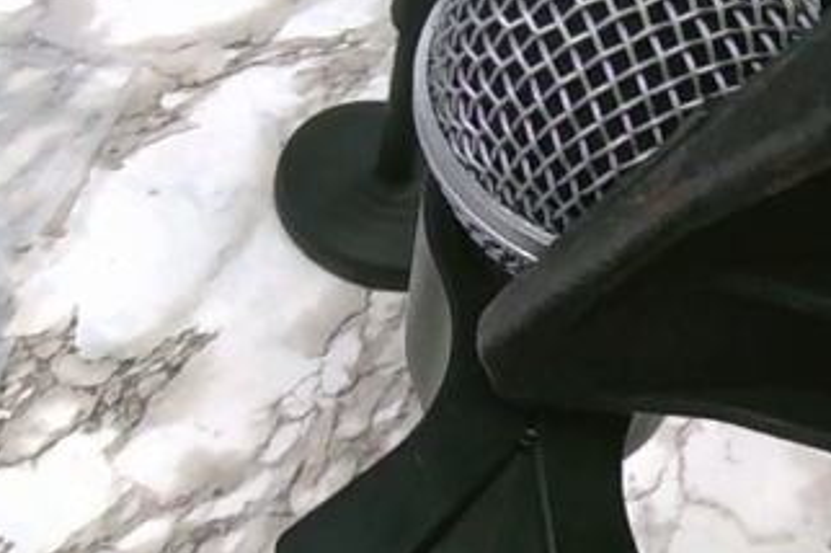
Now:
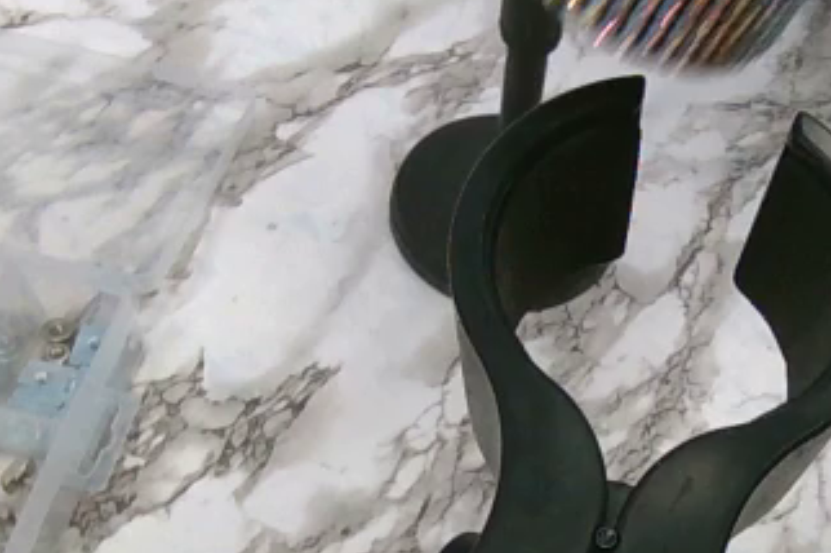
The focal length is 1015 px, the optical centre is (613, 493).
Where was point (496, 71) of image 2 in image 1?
[385, 60]
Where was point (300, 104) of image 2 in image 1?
[186, 75]
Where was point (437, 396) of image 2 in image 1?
[314, 367]
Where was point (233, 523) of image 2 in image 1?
[102, 479]
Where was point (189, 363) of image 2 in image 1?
[61, 320]
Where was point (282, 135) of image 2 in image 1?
[167, 104]
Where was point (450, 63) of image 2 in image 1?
[340, 49]
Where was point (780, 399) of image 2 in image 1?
hidden
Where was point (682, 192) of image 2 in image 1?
hidden
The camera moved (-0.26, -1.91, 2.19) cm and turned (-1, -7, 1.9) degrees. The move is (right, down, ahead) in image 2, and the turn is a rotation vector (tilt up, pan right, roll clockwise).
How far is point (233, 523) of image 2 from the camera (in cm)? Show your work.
Match in image 1: (102, 479)
Lens distortion: small
Without the rotation = (102, 479) rotated by (1, 7, -1.9) degrees = (249, 477)
Parallax in y = 477 − 523 = -46 px
Pixels from centre = 477 − 493 = -16 px
Depth = (focal length × move down − pixels from centre × move ahead) / parallax = (1015 × (-1.91) − (-16) × 2.19) / (-46) = (-1938.65 − (-35.04)) / (-46) = -1903.61 / (-46) = 41.4 cm
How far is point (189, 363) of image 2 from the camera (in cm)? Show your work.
Match in image 1: (61, 320)
Lens distortion: small
Without the rotation = (61, 320) rotated by (1, 7, -1.9) degrees = (206, 327)
Parallax in y = 327 − 363 = -36 px
Pixels from centre = 327 − 493 = -166 px
Depth = (focal length × move down − pixels from centre × move ahead) / parallax = (1015 × (-1.91) − (-166) × 2.19) / (-36) = (-1938.65 − (-363.54)) / (-36) = -1575.11 / (-36) = 43.8 cm
